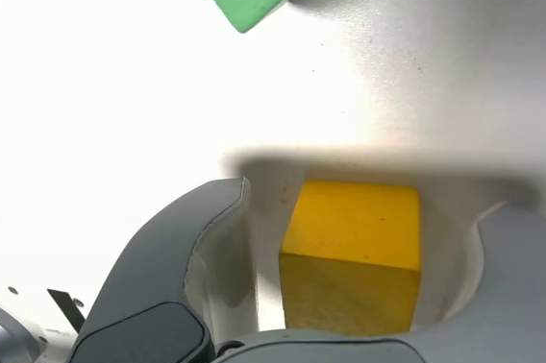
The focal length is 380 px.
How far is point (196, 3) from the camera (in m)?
0.12
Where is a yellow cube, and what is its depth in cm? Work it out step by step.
Pixel: (351, 245)
Endpoints: (280, 258), (419, 258)
Apparent size = 419 - 280 = 139 px
Physical size ≈ 3.9 cm
Depth = focal length · physical size / apparent size = 380 · 3.9 / 139 = 10.7 cm
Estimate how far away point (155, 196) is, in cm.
17.2
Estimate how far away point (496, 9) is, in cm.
9.3
